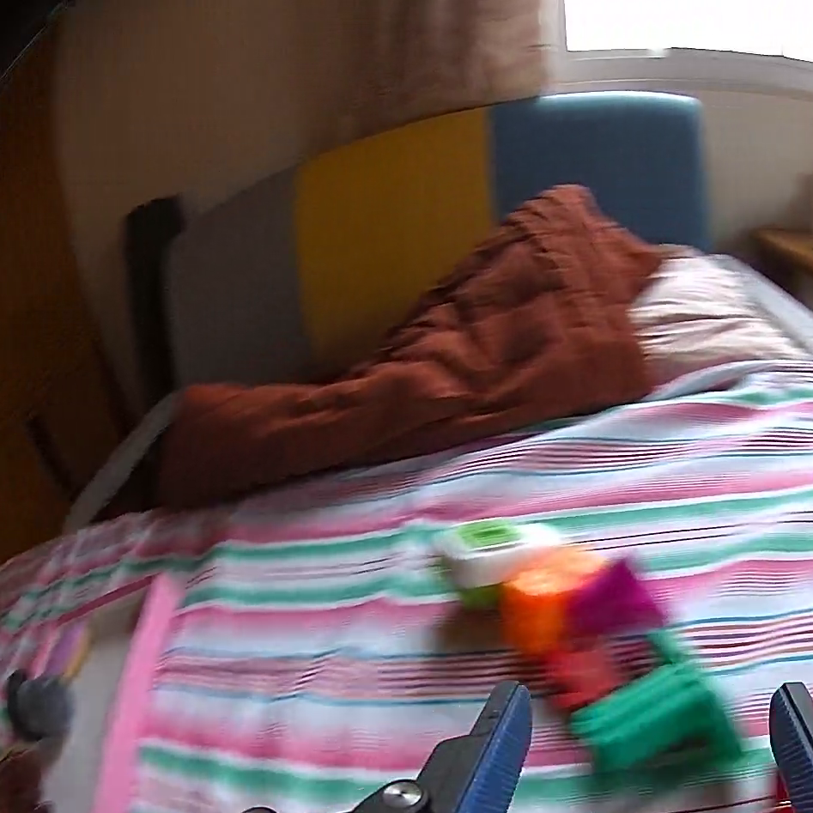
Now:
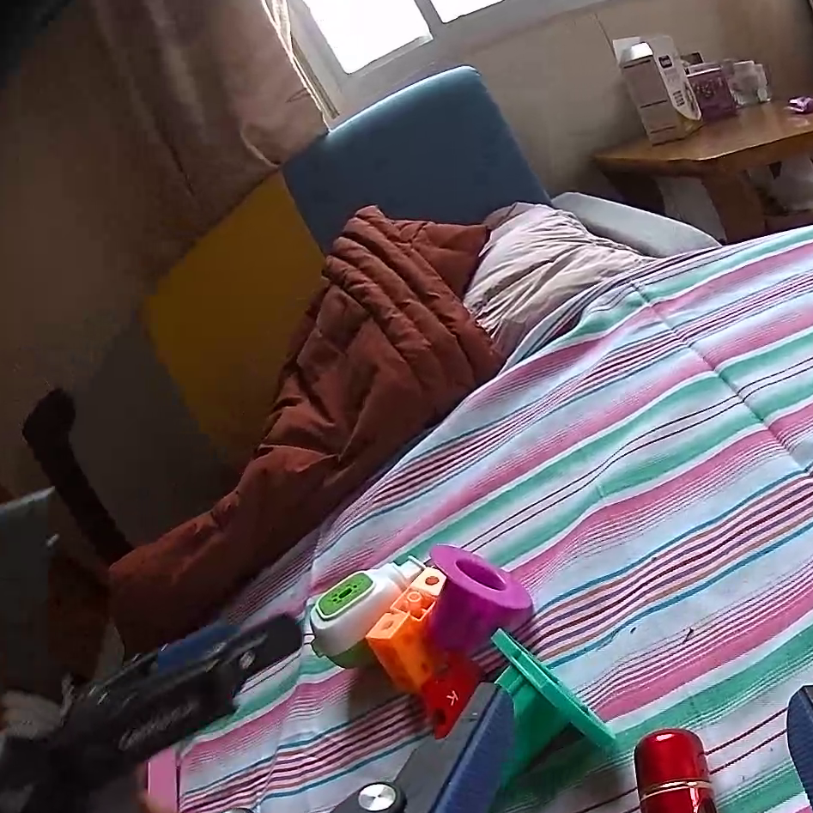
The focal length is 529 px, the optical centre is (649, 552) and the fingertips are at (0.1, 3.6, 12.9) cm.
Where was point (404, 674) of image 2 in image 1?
[529, 632]
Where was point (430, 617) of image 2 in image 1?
[583, 591]
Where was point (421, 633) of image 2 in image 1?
[568, 601]
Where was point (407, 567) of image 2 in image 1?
[556, 534]
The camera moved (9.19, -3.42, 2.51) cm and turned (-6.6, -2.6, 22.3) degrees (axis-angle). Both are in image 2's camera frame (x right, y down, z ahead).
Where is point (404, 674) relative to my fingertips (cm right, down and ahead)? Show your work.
Match in image 1: (529, 632)
Lens distortion: too large to triangulate
Estimated depth ~ 24.1 cm
Right of the camera ~ -12.3 cm
Down from the camera ~ 6.1 cm
From the fingertips = (right, down, depth) - fingertips = (-12.3, 6.1, 24.1) - (0.1, 3.6, 12.9) = (-12.4, 2.5, 11.2) cm
Between the fingers? no
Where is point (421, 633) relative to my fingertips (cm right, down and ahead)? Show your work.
Match in image 1: (568, 601)
Lens distortion: too large to triangulate
Estimated depth ~ 24.4 cm
Right of the camera ~ -11.4 cm
Down from the camera ~ 4.0 cm
From the fingertips = (right, down, depth) - fingertips = (-11.4, 4.0, 24.4) - (0.1, 3.6, 12.9) = (-11.5, 0.4, 11.5) cm
Between the fingers? no
